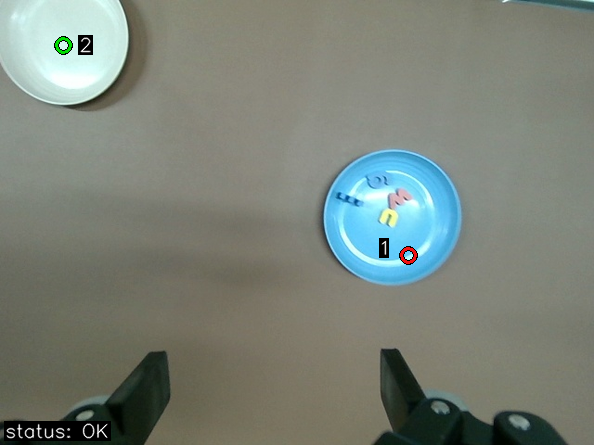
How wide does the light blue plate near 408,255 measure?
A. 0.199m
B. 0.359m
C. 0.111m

A

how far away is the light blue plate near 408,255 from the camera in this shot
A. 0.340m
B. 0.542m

B

